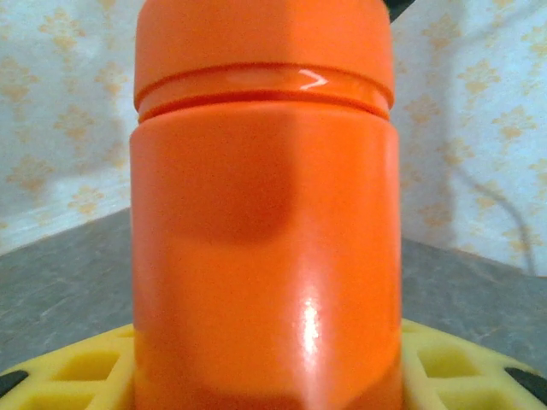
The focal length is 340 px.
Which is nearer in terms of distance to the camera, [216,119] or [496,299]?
[216,119]

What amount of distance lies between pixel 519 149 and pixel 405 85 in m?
0.21

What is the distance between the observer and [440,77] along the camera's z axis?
56.4 centimetres

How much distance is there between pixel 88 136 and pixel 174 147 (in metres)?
0.55

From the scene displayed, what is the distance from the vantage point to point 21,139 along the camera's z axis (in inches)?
17.46

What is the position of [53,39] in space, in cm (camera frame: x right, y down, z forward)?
(-28.8, -22.1, 44.4)

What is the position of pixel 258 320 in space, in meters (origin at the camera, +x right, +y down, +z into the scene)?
(-0.002, 0.016, 0.048)

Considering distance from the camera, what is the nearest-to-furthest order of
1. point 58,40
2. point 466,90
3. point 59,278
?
point 59,278
point 58,40
point 466,90

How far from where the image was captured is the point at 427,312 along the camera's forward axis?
424mm

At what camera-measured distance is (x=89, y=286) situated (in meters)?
0.41

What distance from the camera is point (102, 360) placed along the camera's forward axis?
2.68 inches

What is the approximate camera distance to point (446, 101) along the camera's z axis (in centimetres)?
57.0

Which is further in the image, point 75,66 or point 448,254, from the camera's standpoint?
point 448,254

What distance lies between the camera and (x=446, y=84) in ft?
1.85

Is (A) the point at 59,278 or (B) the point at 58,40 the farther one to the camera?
(B) the point at 58,40

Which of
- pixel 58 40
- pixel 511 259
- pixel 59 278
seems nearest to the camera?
pixel 59 278

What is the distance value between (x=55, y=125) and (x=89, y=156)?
6.9cm

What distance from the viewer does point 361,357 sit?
2.07 inches

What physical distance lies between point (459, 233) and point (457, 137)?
17.7 cm

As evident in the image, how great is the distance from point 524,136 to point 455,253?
0.22m

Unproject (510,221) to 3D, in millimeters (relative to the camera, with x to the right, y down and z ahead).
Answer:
(417, 27, 576)

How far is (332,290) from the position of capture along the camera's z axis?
0.05m

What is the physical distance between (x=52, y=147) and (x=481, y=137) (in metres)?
0.68
